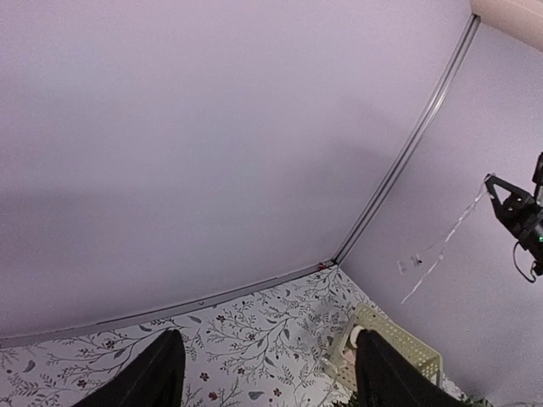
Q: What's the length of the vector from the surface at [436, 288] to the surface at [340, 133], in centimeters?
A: 58.4 cm.
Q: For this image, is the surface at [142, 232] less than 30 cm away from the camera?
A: No.
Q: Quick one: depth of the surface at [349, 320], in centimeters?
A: 61.4 cm.
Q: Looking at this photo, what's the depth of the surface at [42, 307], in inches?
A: 13.3 in.
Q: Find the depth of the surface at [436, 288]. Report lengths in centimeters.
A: 75.3 cm.
